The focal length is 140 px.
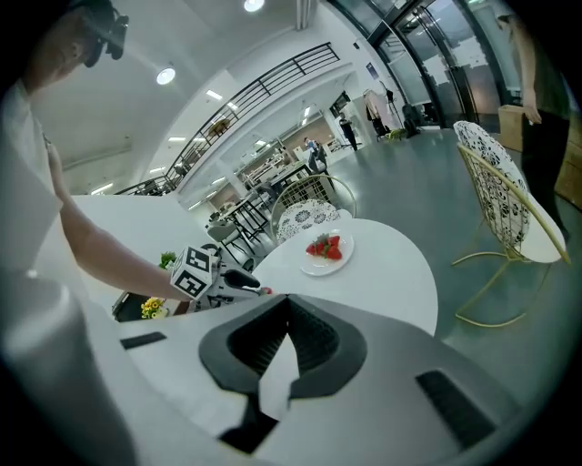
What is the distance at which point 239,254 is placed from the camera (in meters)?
2.614

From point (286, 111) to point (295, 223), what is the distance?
15.387 feet

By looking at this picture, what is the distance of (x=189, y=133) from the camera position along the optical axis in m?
3.677

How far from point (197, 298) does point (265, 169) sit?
4.626 meters

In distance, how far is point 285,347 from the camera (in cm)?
21.0

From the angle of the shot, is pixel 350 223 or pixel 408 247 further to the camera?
pixel 350 223

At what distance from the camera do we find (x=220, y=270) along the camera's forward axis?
306mm

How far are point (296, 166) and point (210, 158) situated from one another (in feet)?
12.420

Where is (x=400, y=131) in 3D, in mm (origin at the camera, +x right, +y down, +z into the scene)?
(2725, -2419, 2428)

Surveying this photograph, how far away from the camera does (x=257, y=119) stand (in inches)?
135.81

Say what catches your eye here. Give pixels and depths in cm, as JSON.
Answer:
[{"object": "plate", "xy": [319, 266], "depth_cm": 31.9}]

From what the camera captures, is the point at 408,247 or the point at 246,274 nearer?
the point at 408,247

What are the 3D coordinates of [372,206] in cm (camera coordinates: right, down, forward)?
(107.5, -30.2, 164.2)

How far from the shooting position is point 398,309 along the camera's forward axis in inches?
6.18

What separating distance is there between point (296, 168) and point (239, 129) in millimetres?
3336

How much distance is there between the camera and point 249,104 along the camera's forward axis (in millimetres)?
3334

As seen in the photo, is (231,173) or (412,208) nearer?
(412,208)

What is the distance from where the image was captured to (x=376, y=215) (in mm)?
1489
